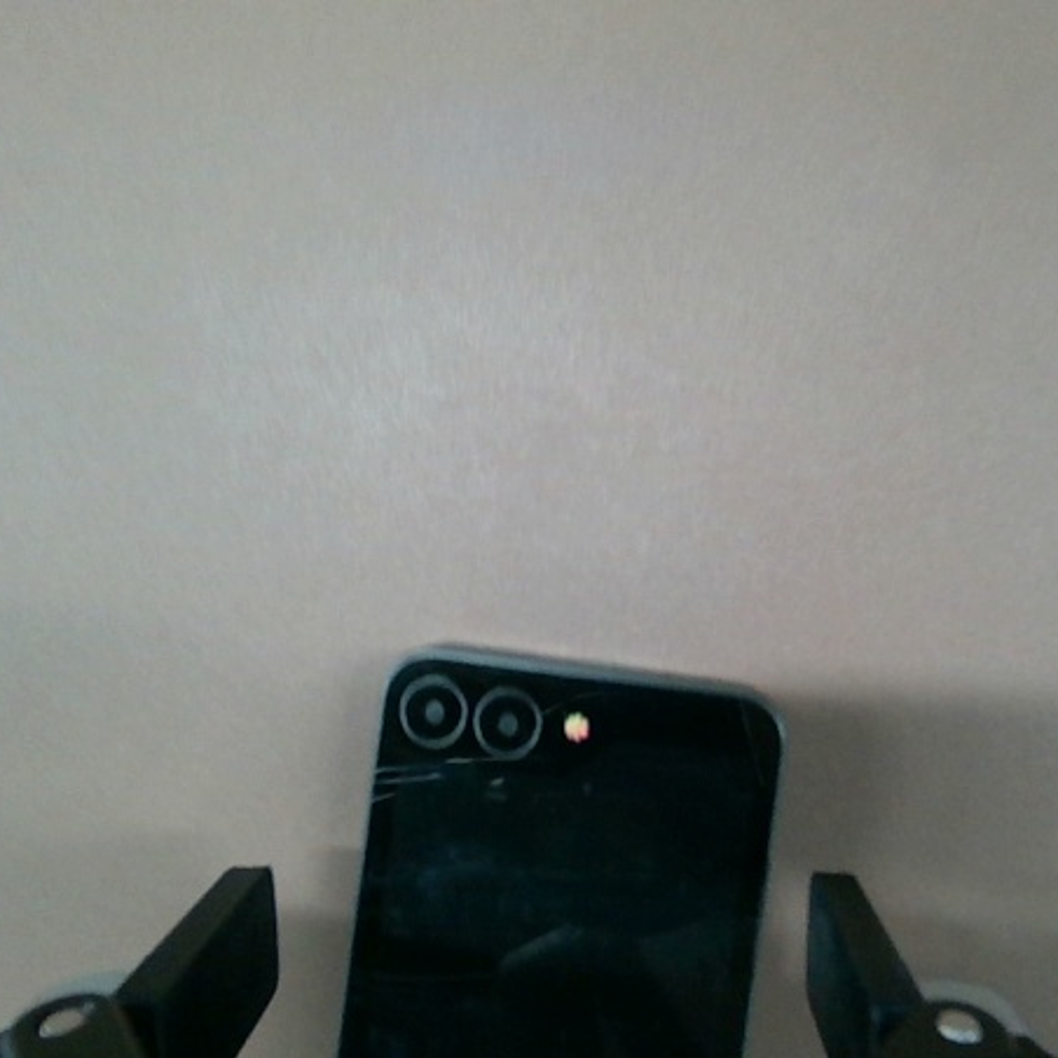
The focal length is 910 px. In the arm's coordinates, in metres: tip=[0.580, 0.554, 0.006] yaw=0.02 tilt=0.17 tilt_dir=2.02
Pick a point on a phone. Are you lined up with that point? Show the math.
Phone: pixel (569, 841)
Spot straight below the gripper: (550, 894)
Error right in the picture ~ 0.004 m
Error up in the picture ~ 0.009 m
Picture right, in the arm's axes = (cos(yaw), sin(yaw)) = (cos(0.02), sin(0.02)) = (1.000, 0.020)
Picture up, in the arm's axes = (-sin(yaw), cos(yaw)) = (-0.020, 1.000)
Move = error right * picture right + error up * picture up = 0.004 * (1.000, 0.020) + 0.009 * (-0.020, 1.000) = (0.004, 0.009) m
Target = tip + move = (0.580, 0.554) + (0.004, 0.009) = (0.584, 0.563) m
Length of the move = sqrt(0.004**2 + 0.009**2) = 0.010 m
Lined up (within 0.02 m)? 0.010 < 0.02, so yes
